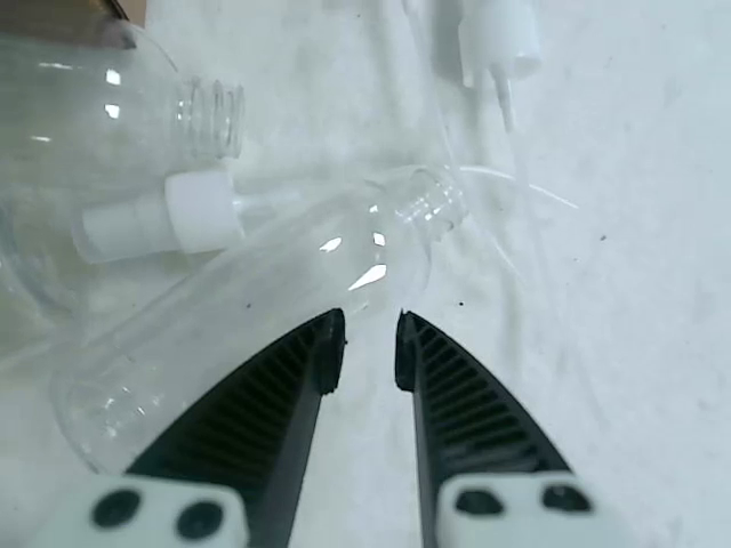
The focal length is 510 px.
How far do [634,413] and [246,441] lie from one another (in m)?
0.15

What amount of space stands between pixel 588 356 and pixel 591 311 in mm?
17

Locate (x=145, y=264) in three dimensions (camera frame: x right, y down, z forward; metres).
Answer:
(-0.072, -0.003, 0.161)

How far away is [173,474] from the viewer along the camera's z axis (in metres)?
0.08

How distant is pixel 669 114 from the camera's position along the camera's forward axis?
19.2cm

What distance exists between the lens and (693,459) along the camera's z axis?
0.636 ft

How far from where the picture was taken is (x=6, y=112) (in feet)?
0.51

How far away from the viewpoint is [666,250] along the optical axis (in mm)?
192

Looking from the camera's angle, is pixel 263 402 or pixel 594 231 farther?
pixel 594 231

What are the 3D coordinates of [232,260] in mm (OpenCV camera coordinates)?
(-47, -4, 165)

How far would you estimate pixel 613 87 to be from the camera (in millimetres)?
188

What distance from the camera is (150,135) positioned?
0.16 meters

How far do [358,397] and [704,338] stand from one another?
133 mm

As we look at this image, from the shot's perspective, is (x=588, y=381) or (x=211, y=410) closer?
(x=211, y=410)

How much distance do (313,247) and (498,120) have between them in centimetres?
7.9

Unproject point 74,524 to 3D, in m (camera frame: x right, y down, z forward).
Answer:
(-0.041, 0.034, 0.070)

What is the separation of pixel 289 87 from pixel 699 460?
20.1 centimetres

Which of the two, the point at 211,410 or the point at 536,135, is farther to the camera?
the point at 536,135

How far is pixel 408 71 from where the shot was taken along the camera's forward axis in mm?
175

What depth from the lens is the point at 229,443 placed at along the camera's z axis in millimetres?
91

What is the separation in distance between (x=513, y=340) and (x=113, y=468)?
0.14 meters
